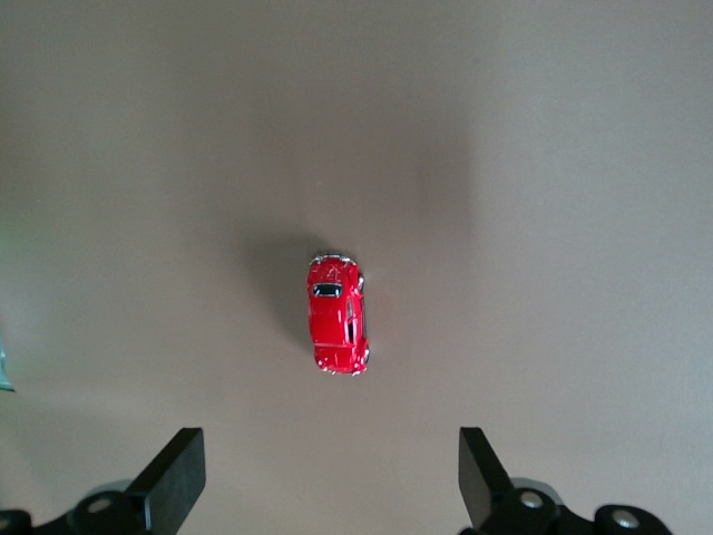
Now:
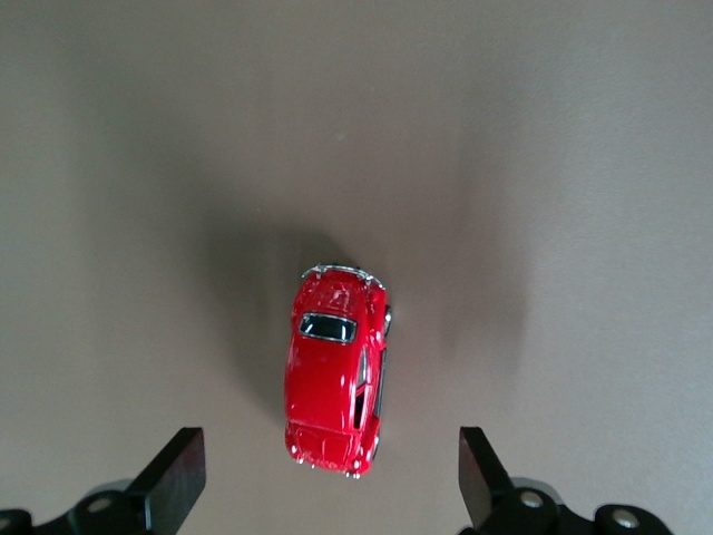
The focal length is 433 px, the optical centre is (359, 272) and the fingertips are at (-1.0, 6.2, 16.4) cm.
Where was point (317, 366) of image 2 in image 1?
[325, 312]
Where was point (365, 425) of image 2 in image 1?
[357, 340]
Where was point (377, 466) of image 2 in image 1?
[371, 368]
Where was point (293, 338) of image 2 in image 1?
[309, 299]
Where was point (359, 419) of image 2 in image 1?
[352, 337]
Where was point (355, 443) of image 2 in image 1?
[353, 353]
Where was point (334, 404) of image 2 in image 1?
[337, 331]
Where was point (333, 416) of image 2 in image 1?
[338, 338]
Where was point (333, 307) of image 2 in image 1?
[329, 278]
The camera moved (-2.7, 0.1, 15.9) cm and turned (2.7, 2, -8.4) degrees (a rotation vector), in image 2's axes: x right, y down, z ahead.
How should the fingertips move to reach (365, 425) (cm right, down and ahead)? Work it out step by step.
Match in image 1: (357, 340)
Lens distortion: small
Corrected for the turn = (357, 340) rotated by (-2.7, -2, 8.4) degrees = (330, 359)
Disparity in y = 359 − 425 = -66 px
Pixels from centre = 359 − 272 = 87 px
Depth = (focal length × move down − pixels from centre × move ahead) ÷ disparity = (433 × 0.1 − 87 × 15.9) ÷ (-66) = (43.3 − 1383.3) ÷ (-66) = -1340 ÷ (-66) = 20.3 cm
Right of the camera = (x − centre x) × depth ÷ focal length = (365 − 359) × 20.3 ÷ 433 = 0.3 cm
Down from the camera = (y − centre y) × depth ÷ focal length = (425 − 272) × 20.3 ÷ 433 = 7.2 cm
Offset = (right, down, depth) − fingertips = (0.3, 7.2, 20.3) − (-1.0, 6.2, 16.4) = (1.3, 1.0, 3.9) cm
Between the fingers? no
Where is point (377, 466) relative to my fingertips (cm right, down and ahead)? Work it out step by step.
Match in image 1: (371, 368)
Lens distortion: small
Corrected for the turn = (371, 368) rotated by (-2.7, -2, 8.4) degrees = (340, 389)
Disparity in y = 389 − 466 = -77 px
Pixels from centre = 389 − 272 = 117 px
Depth = (focal length × move down − pixels from centre × move ahead) ÷ disparity = (433 × 0.1 − 117 × 15.9) ÷ (-77) = (43.3 − 1860.3) ÷ (-77) = -1817 ÷ (-77) = 23.6 cm
Right of the camera = (x − centre x) × depth ÷ focal length = (377 − 359) × 23.6 ÷ 433 = 1.0 cm
Down from the camera = (y − centre y) × depth ÷ focal length = (466 − 272) × 23.6 ÷ 433 = 10.6 cm
Offset = (right, down, depth) − fingertips = (1.0, 10.6, 23.6) − (-1.0, 6.2, 16.4) = (2.0, 4.4, 7.2) cm
Between the fingers? no
